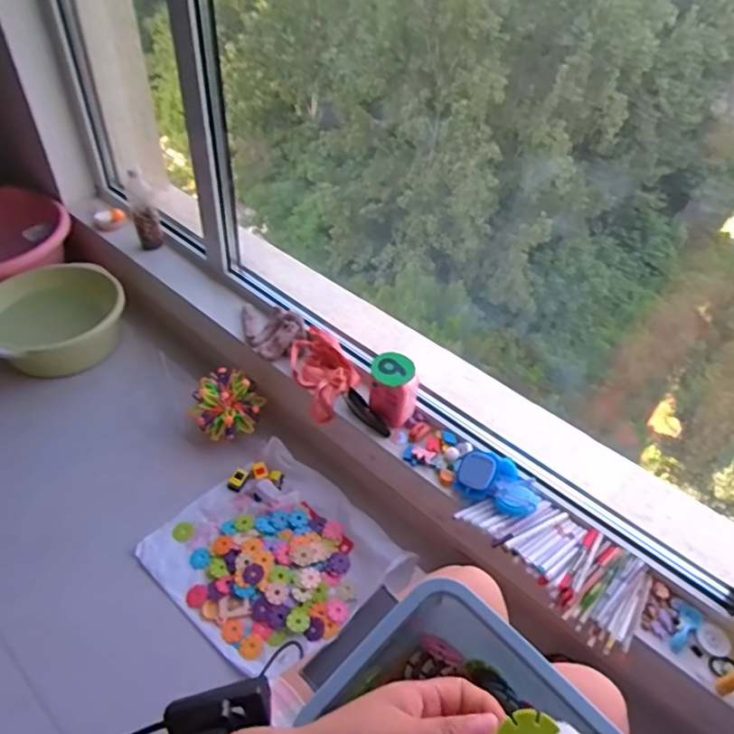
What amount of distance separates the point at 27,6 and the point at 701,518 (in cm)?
202.0

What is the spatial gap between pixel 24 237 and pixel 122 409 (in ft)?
2.387

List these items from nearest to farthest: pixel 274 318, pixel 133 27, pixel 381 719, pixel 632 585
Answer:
pixel 381 719, pixel 632 585, pixel 274 318, pixel 133 27

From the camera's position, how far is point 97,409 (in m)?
1.380

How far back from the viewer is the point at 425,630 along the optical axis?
496mm

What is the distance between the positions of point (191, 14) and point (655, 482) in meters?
1.360

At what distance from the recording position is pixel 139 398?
4.564 ft

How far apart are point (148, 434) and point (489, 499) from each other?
0.843 meters

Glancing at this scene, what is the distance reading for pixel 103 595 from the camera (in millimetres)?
1140

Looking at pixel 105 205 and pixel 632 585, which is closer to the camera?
pixel 632 585

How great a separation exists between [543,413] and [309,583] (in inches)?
26.62

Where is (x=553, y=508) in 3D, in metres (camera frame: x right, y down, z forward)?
(0.358, 0.271, 1.032)

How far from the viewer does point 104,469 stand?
1.297m

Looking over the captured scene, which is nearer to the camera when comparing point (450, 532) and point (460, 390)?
point (450, 532)

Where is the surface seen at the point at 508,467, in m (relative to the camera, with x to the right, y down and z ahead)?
(0.278, 0.198, 1.058)

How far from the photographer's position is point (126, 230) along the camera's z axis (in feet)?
5.262

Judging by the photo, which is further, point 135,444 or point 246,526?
point 135,444

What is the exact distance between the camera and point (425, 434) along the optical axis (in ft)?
3.802

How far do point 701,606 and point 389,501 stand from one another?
0.594m

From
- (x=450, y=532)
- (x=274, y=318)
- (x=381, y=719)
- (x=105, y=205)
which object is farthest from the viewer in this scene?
(x=105, y=205)

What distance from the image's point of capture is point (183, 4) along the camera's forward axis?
104.6 cm

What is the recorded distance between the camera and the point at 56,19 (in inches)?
57.94

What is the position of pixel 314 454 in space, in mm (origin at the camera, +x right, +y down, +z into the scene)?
(-124, 205, 1263)
